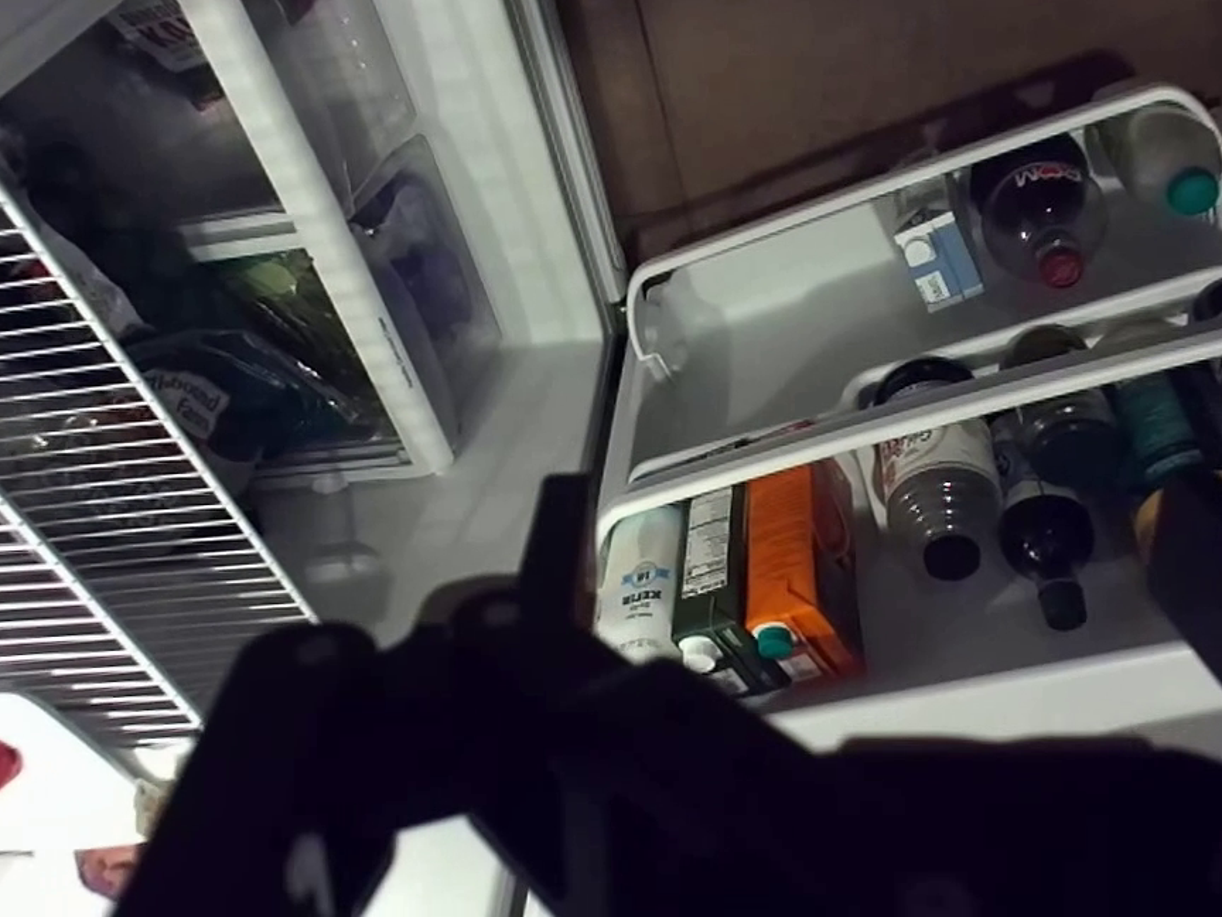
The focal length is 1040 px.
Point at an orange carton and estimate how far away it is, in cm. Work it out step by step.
Position in the image: (801, 546)
Edges: (792, 468), (806, 680)
Size in pixels = √((806 - 792)² + (680 - 468)²) = 212 px
True size ≈ 16.9 cm
Depth = focal length × true size / size in pixels = 1040 × 16.9 / 212 = 82.9 cm
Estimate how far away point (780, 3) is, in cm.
116.7
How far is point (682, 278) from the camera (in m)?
1.25
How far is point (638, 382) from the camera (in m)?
1.14
